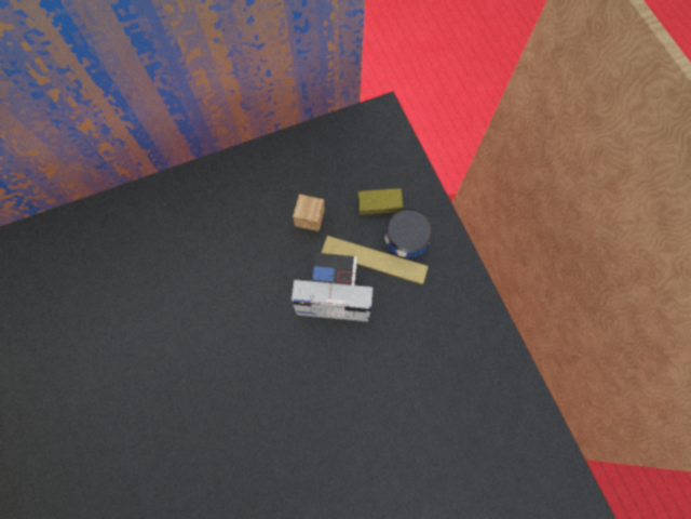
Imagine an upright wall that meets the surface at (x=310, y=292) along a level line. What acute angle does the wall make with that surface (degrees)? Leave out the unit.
90
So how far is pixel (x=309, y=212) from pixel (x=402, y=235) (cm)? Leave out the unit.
17.2
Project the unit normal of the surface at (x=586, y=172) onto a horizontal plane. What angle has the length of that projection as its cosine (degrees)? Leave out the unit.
0
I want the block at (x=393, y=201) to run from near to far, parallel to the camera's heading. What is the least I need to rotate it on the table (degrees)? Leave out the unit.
85
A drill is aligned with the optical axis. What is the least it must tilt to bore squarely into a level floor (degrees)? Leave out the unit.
19
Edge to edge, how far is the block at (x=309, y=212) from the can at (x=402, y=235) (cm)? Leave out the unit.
12.2
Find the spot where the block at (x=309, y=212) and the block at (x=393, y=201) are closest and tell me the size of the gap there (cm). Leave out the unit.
6.6
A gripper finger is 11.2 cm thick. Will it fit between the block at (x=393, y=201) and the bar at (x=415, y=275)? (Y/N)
N.
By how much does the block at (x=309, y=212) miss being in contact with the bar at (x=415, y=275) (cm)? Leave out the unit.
2.1
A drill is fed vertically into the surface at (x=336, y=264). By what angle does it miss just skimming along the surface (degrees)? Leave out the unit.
80
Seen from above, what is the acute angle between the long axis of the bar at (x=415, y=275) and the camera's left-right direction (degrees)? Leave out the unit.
18
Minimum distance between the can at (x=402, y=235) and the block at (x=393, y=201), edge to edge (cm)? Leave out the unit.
0.8
